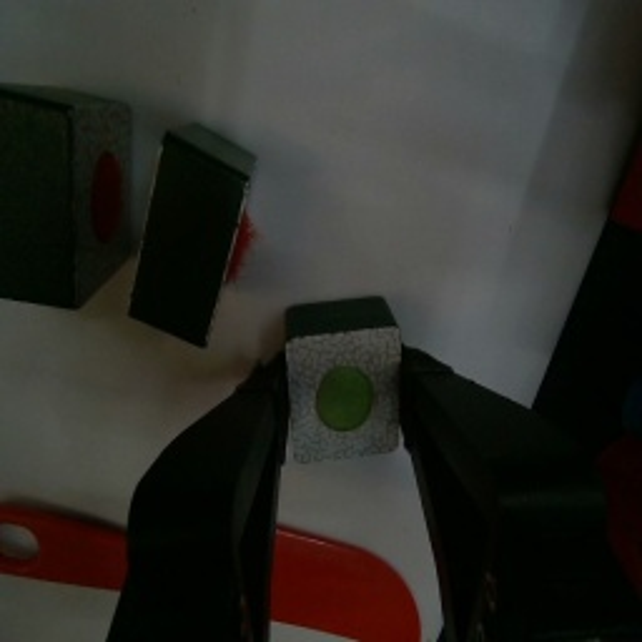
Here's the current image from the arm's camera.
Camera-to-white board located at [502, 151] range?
13.1 cm

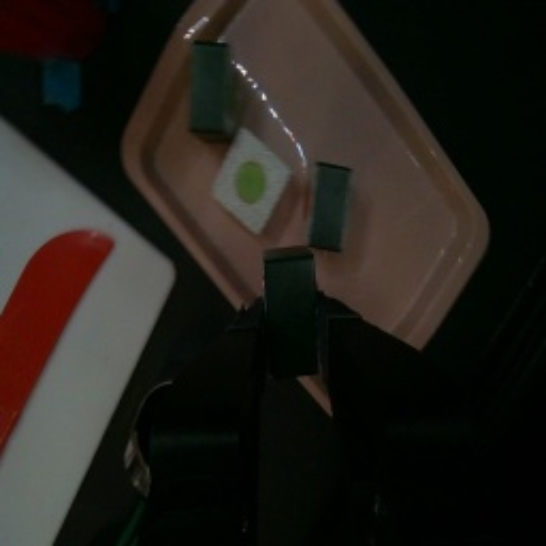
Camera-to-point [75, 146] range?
22.8 cm

